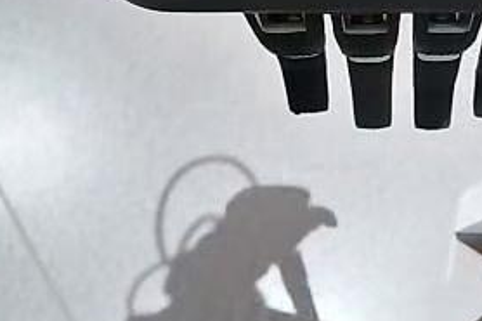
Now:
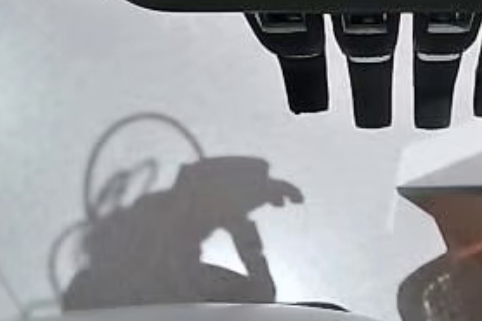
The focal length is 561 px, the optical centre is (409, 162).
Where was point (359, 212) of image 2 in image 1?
[419, 261]
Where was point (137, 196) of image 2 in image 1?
[205, 249]
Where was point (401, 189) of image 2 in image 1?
[460, 236]
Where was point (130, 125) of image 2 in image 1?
[198, 180]
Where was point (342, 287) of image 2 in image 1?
out of view
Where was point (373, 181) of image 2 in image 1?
[432, 227]
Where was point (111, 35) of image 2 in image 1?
[181, 93]
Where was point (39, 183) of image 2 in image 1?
[113, 238]
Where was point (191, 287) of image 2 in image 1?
out of view
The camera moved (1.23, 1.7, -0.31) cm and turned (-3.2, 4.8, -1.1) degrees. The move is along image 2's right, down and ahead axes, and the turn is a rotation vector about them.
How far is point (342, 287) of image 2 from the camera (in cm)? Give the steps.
Same point in image 1: out of view, so can't triangulate
Depth by eye ≈ 59.4 cm
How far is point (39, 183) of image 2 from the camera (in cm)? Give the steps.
Same point in image 1: (113, 238)
Lens distortion: small
Corrected for the turn = (113, 238) rotated by (3.2, -4.8, 1.1) degrees = (51, 203)
Shift in y = 203 − 183 = 20 px
Pixels from centre = 203 − 162 = 41 px
Depth = (focal length × move down − pixels from centre × move ahead) / shift = (561 × 1.7 − 41 × (-0.31)) / 20 = (953.7 − (-12.71)) / 20 = 966.41 / 20 = 48.3 cm
